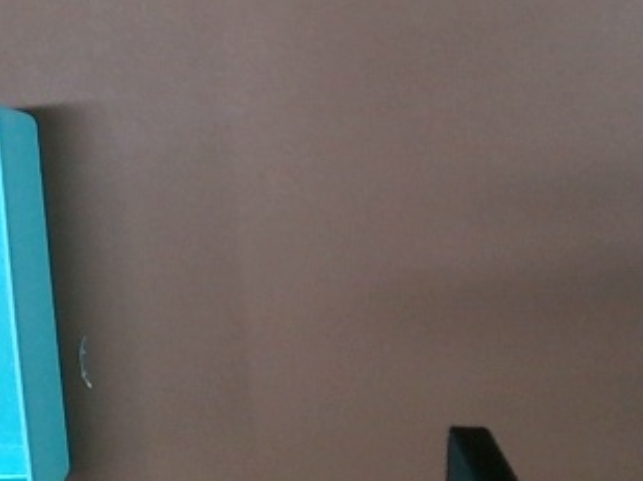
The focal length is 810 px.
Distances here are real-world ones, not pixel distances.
Please give distance of the spot at pixel (490, 173) from the spot at pixel (11, 388). roughly 0.425 meters
is the spot at pixel (179, 377) closer than 1 meter to the camera
Yes or no? yes
Guess how far the spot at pixel (311, 9) is from the lens. Close to 0.619 meters.
The spot at pixel (440, 255) is how far from the camera? 0.643 meters from the camera.
If I drew a straight line from the spot at pixel (587, 69) to the spot at pixel (598, 173), how long would it be? They're about 0.080 meters apart.
Need depth of the spot at pixel (490, 173) from the camera. Its depth is about 0.634 meters.
Please estimate how far the spot at pixel (311, 9) lies from the spot at pixel (179, 377). I'd say 0.312 meters.
Along the viewing direction, how far away is the spot at pixel (11, 388)? About 0.663 meters from the camera.
